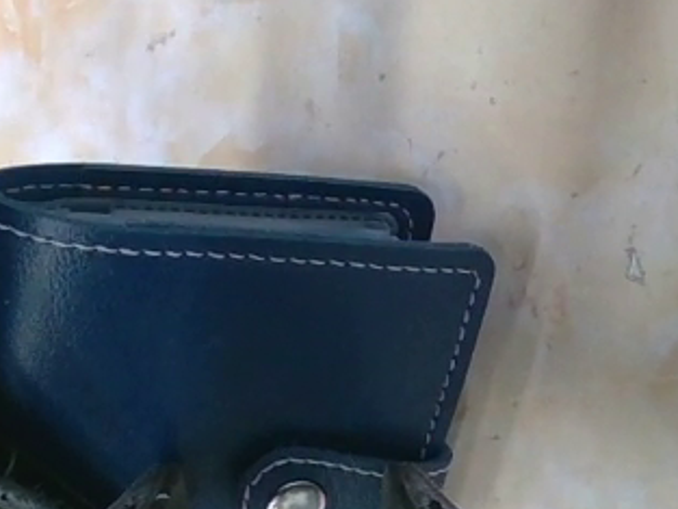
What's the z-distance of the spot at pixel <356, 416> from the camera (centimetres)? 14.6 cm.
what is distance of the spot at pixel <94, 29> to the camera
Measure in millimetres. 220 mm.
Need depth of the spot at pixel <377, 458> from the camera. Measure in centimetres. 15.0 cm.
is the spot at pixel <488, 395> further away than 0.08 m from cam Yes.
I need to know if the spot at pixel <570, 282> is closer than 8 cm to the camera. No.
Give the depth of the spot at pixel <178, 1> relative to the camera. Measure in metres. 0.202 m.
